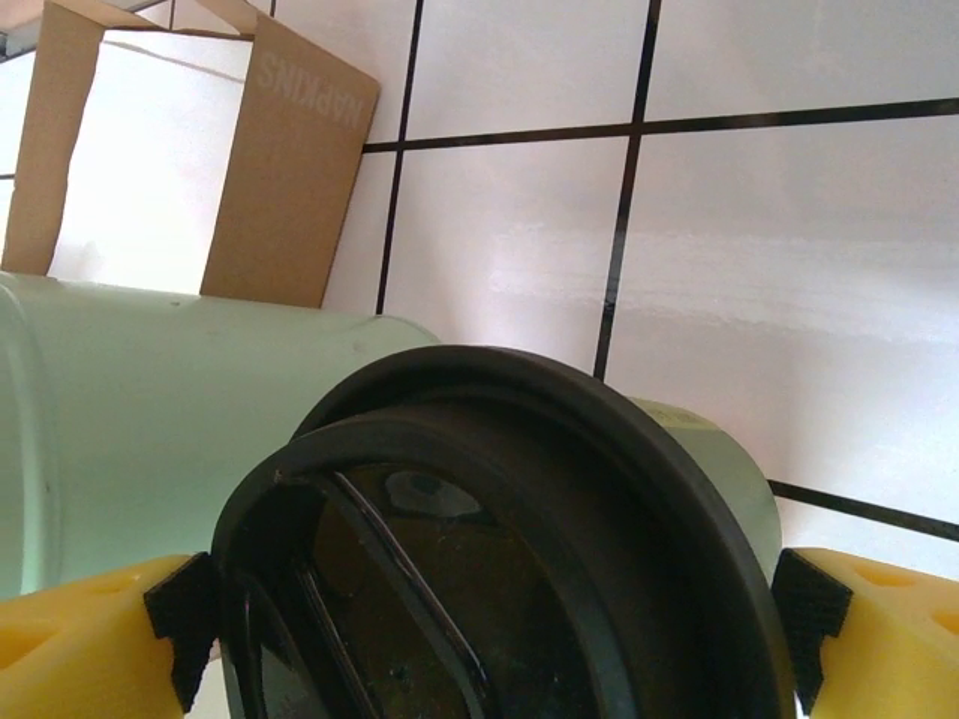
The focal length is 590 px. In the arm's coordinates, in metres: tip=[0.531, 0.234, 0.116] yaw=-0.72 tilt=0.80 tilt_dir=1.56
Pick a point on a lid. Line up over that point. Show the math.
Lid: pixel (495, 525)
Where the gripper would land: (492, 584)
Gap right in the picture ≈ 0.016 m
Gap up in the picture ≈ 0.013 m
Picture right, in the arm's axes = (cos(yaw), sin(yaw)) = (cos(-0.72), sin(-0.72)) = (0.752, -0.659)
Picture up, in the arm's axes = (-sin(yaw), cos(yaw)) = (0.659, 0.752)
Move = gap right × picture right + gap up × picture up = 0.016 × (0.752, -0.659) + 0.013 × (0.659, 0.752) = (0.021, -0.001) m
New position = tip + move = (0.531, 0.234) + (0.021, -0.001) = (0.552, 0.233) m
Length of the move = √(0.021² + (-0.001)²) = 0.021 m
Lined up before moving (within 0.02 m)? 0.021 ≥ 0.02, so no
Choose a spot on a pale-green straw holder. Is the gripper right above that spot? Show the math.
Pale-green straw holder: pixel (150, 420)
Where the gripper would land: (492, 584)
Gap right in the picture ≈ -0.075 m
Gap up in the picture ≈ 0.027 m
Picture right, in the arm's axes = (cos(yaw), sin(yaw)) = (cos(-0.72), sin(-0.72)) = (0.752, -0.659)
Picture up, in the arm's axes = (-sin(yaw), cos(yaw)) = (0.659, 0.752)
Move = gap right × picture right + gap up × picture up = -0.075 × (0.752, -0.659) + 0.027 × (0.659, 0.752) = (-0.039, 0.070) m
New position = tip + move = (0.531, 0.234) + (-0.039, 0.070) = (0.492, 0.304) m
Length of the move = √((-0.039)² + 0.070²) = 0.080 m
Lined up (within 0.02 m)? 0.080 ≥ 0.02, so no
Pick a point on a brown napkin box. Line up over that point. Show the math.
Brown napkin box: pixel (285, 165)
Where the gripper would land: (492, 584)
Gap right in the picture ≈ -0.127 m
Gap up in the picture ≈ 0.125 m
Picture right, in the arm's axes = (cos(yaw), sin(yaw)) = (cos(-0.72), sin(-0.72)) = (0.752, -0.659)
Picture up, in the arm's axes = (-sin(yaw), cos(yaw)) = (0.659, 0.752)
Move = gap right × picture right + gap up × picture up = -0.127 × (0.752, -0.659) + 0.125 × (0.659, 0.752) = (-0.013, 0.178) m
New position = tip + move = (0.531, 0.234) + (-0.013, 0.178) = (0.518, 0.412) m
Length of the move = √((-0.013)² + 0.178²) = 0.178 m
Lined up before moving (within 0.02 m)? 0.178 ≥ 0.02, so no
